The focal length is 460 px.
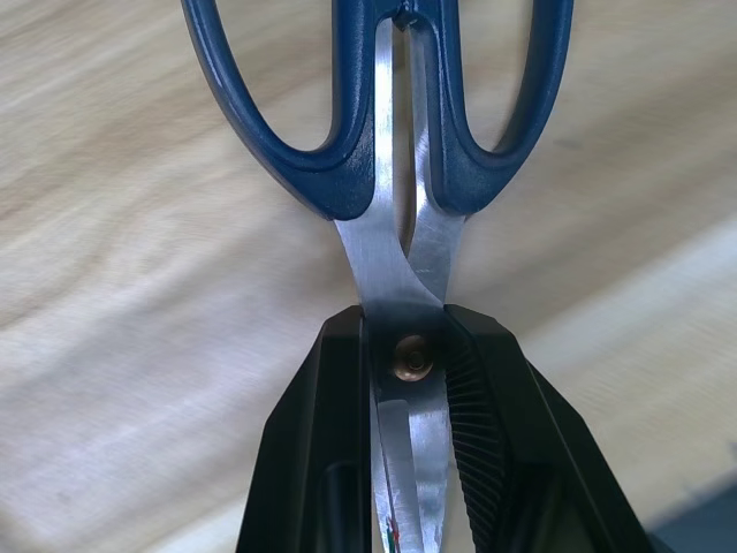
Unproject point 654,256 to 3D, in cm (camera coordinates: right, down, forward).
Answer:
(7.3, -0.6, 11.3)

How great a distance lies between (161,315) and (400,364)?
5.9 centimetres

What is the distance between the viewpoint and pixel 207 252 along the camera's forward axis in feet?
0.354

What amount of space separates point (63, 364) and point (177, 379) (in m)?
0.028

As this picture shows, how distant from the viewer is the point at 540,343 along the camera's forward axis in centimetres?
11.5

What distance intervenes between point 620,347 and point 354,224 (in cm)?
8.0

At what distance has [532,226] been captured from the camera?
0.364ft

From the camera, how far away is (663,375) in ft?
0.389

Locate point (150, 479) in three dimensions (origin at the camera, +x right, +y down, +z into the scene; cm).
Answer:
(-5.4, 5.0, 11.2)

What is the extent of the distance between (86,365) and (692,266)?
155 mm

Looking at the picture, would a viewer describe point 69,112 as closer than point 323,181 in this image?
No

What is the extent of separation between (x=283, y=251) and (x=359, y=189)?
3.2 cm

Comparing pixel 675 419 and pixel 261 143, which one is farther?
pixel 675 419

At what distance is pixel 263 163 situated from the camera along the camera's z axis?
8.1 centimetres

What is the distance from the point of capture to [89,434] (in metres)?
0.110

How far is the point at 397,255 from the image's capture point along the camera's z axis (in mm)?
89

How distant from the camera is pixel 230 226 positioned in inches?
4.24

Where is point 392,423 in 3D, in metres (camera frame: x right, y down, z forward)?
(0.005, 0.031, 0.098)

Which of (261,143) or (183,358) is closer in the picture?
(261,143)

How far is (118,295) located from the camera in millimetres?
108

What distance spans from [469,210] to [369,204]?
0.067 ft
